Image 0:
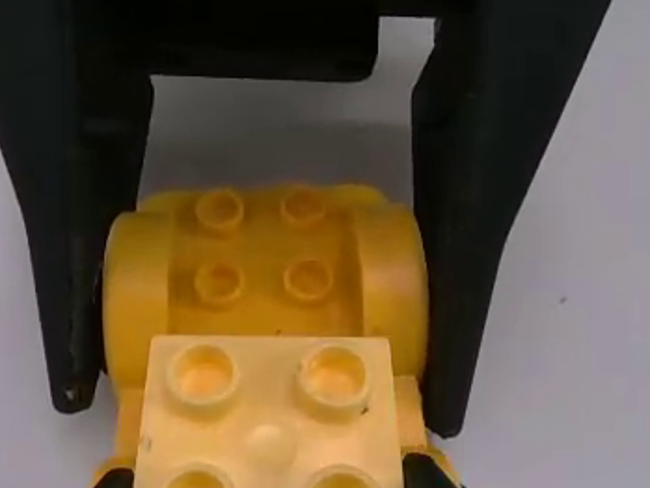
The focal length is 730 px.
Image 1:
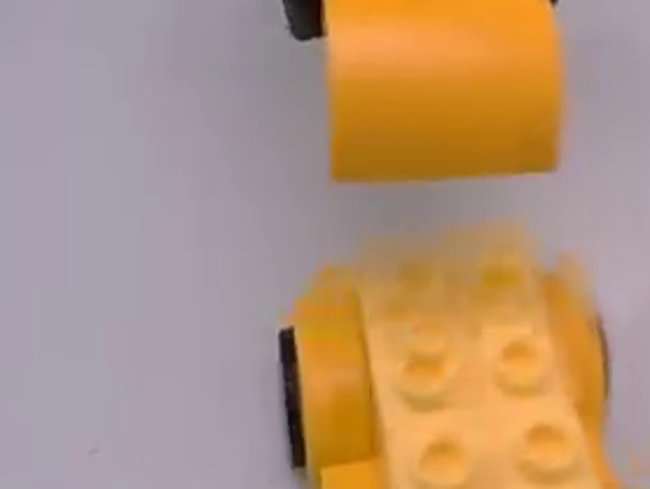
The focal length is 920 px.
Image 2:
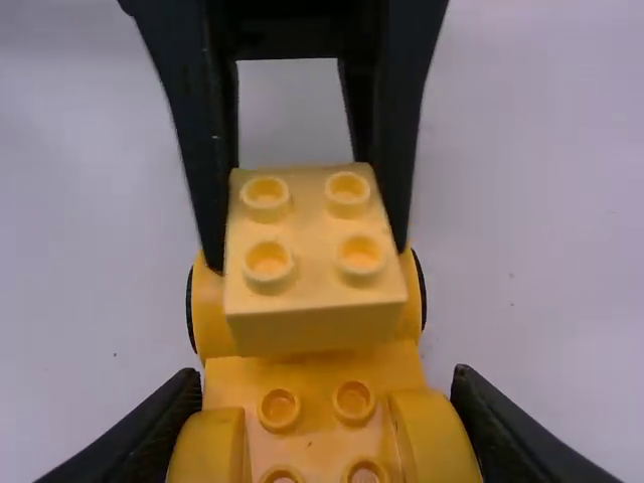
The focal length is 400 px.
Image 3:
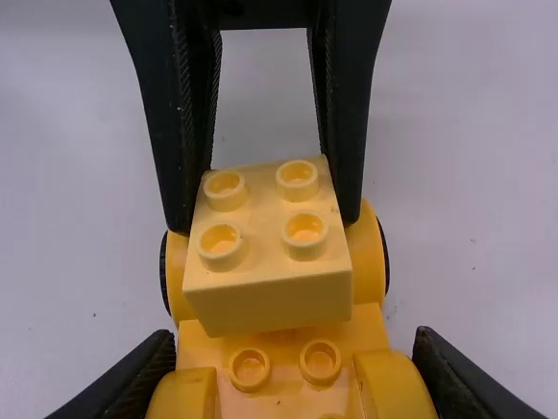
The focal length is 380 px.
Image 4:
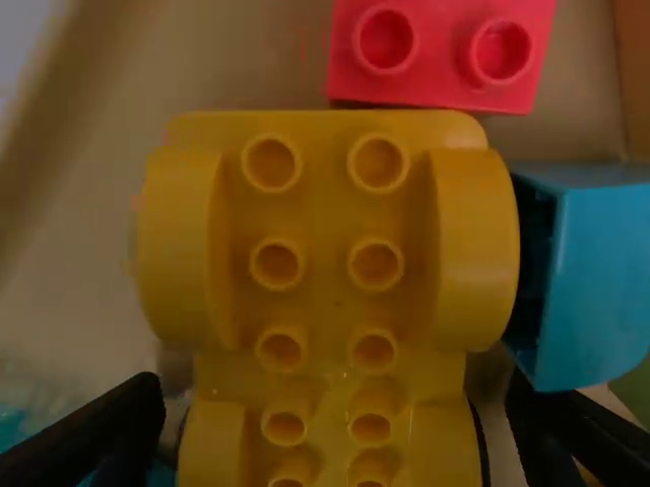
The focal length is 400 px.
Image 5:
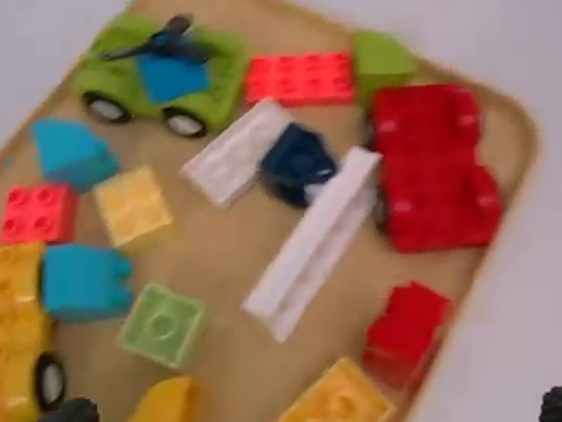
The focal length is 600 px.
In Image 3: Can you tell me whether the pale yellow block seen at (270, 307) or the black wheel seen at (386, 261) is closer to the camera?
The pale yellow block.

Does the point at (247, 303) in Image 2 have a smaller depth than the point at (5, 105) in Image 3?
Yes.

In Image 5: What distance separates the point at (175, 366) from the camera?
27.8 centimeters.

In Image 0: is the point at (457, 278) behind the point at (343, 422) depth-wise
Yes.

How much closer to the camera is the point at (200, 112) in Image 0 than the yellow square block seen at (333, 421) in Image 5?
7.9 centimeters.

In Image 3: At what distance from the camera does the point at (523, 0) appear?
25.7 centimeters.

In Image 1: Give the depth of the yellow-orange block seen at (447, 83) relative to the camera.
11.9 centimeters.

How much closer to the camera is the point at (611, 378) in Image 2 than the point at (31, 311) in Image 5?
18.9 centimeters.

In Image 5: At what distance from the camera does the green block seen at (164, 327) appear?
29.1 centimeters.

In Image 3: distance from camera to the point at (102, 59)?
22.1 centimeters.

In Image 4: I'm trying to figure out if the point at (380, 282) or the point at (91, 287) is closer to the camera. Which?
The point at (380, 282).

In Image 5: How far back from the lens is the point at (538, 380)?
28.1 centimeters.

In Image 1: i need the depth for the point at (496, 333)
15.3 centimeters.

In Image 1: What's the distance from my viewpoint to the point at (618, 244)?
21.5 centimeters.

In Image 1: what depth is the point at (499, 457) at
13.8 centimeters.

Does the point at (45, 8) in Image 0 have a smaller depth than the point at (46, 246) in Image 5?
Yes.

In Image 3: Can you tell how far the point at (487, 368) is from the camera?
10.3 centimeters.

